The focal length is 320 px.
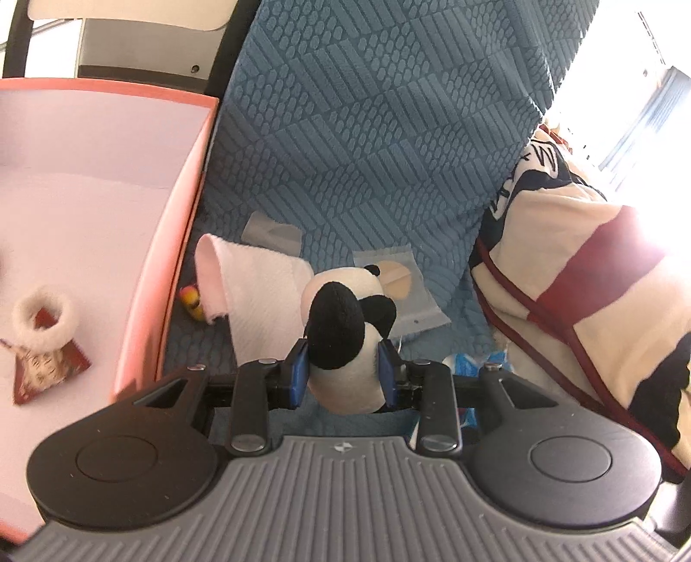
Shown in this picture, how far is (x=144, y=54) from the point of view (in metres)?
1.143

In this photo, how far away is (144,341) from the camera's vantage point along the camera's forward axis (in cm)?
12.3

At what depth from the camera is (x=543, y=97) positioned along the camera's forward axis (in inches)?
11.86

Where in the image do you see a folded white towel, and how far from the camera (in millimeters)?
(259, 294), 258 millimeters

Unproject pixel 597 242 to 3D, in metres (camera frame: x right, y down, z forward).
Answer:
(0.277, -0.031, 0.274)

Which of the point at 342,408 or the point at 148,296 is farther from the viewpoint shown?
the point at 342,408

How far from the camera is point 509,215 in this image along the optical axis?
37.2 centimetres

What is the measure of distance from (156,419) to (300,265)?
0.250 metres

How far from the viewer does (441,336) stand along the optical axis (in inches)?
13.70

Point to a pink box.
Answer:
[182,208]

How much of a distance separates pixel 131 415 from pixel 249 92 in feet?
0.935

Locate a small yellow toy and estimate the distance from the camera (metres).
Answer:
[194, 301], 0.223 metres

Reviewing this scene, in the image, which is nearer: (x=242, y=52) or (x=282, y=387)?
(x=282, y=387)

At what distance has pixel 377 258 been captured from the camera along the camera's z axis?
0.381 m

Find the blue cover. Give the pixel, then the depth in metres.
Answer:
(367, 130), 0.310 metres

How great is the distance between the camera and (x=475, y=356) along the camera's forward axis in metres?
0.347

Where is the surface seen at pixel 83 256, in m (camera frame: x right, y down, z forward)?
(-0.227, -0.013, 0.212)

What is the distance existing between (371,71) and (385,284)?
8.88 inches

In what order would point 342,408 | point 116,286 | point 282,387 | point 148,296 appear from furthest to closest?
point 116,286
point 342,408
point 148,296
point 282,387

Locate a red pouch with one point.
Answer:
(45,368)

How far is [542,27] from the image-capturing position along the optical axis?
0.796 feet

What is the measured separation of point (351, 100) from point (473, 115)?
0.463 ft
